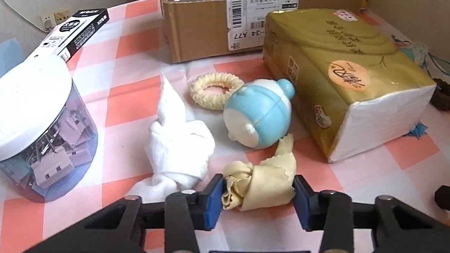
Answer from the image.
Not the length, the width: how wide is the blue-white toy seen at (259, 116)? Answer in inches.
1.8
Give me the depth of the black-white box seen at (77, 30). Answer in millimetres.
285
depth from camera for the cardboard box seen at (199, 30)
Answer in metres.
0.237
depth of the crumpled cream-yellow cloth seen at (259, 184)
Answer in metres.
0.134
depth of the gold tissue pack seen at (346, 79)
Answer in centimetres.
15.8
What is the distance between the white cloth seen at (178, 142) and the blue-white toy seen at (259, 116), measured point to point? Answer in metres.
0.052
